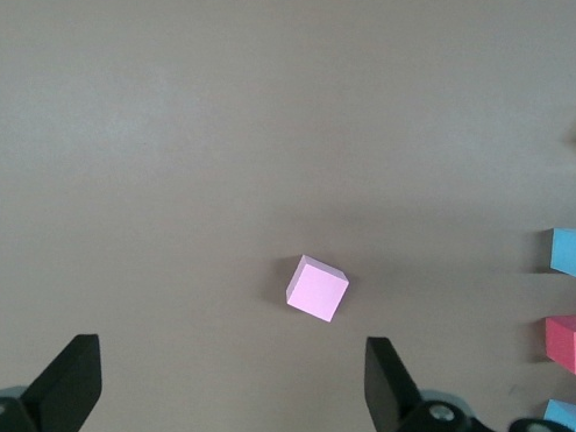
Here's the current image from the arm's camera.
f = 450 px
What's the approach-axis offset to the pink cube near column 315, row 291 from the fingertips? It's 17 inches.
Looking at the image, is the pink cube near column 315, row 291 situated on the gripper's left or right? It's right for the pink cube near column 315, row 291.
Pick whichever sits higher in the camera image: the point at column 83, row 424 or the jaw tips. In the camera image, the jaw tips appear higher than the point at column 83, row 424.
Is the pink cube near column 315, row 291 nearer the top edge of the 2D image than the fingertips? Yes.
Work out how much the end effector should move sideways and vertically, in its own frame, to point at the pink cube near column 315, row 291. It's 3 inches to the right and 4 inches down.
